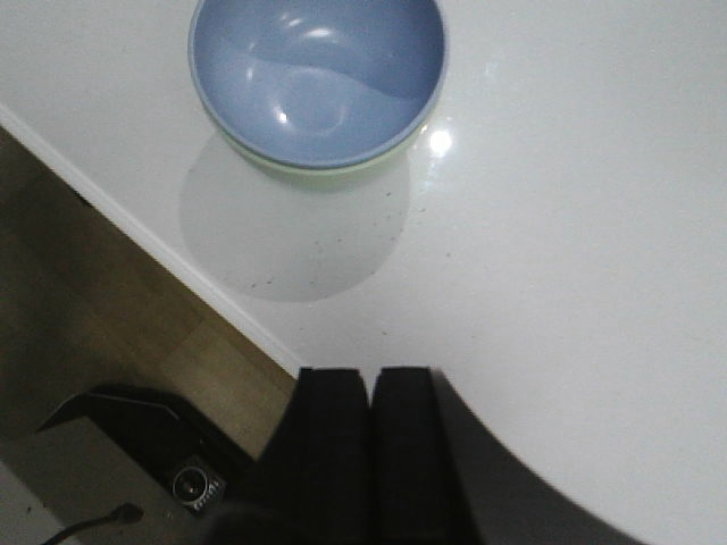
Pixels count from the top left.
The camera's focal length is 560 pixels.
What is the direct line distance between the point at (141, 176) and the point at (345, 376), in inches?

11.2 in.

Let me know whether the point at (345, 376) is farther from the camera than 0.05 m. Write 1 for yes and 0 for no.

1

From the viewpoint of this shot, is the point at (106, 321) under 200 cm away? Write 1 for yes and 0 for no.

1

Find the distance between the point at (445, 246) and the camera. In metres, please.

0.335 m.

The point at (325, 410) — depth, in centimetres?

9.4 cm.

